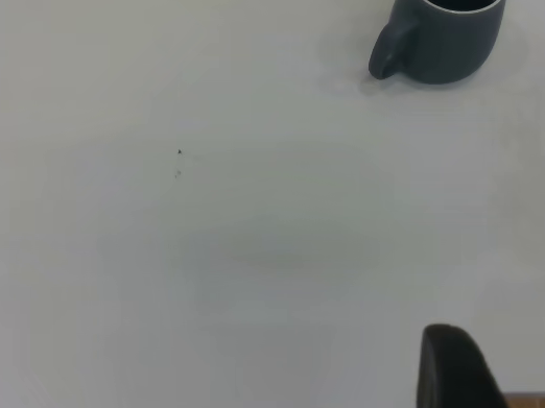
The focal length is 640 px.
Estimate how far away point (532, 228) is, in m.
0.520
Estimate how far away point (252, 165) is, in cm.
55.0
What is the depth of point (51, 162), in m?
0.554
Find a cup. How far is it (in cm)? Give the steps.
Location: (446, 34)
Edges: (385, 25), (500, 25)
Size in the image = 500 - 385 = 115 px
Real size ~ 9.3 cm
Depth = focal length * real size / size in the image = 640 * 9.3 / 115 = 51.8 cm
